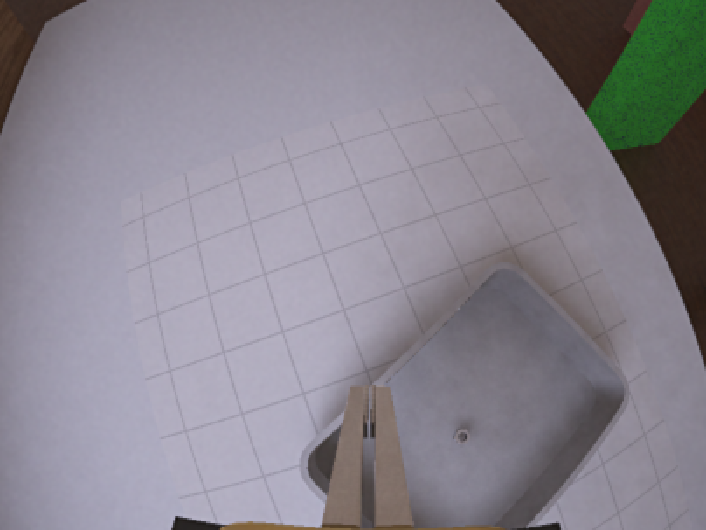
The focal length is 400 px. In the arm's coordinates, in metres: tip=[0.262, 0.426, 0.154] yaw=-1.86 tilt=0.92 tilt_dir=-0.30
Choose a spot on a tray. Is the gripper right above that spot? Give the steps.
Tray: pixel (502, 399)
Spot straight below the gripper: (368, 398)
Offset right in the image ≈ 0.091 m
Offset up in the image ≈ -0.002 m
Image right, in the arm's axes = (cos(yaw), sin(yaw)) = (cos(-1.86), sin(-1.86)) = (-0.285, -0.958)
Image up, in the arm's axes = (-sin(yaw), cos(yaw)) = (0.958, -0.285)
Move = offset right × image right + offset up × image up = 0.091 × (-0.285, -0.958) + (-0.002) × (0.958, -0.285) = (-0.028, -0.087) m
Target = tip + move = (0.262, 0.426) + (-0.028, -0.087) = (0.234, 0.339) m
Length of the move = √((-0.028)² + (-0.087)²) = 0.091 m
Lined up (within 0.02 m)? 0.091 ≥ 0.02, so no
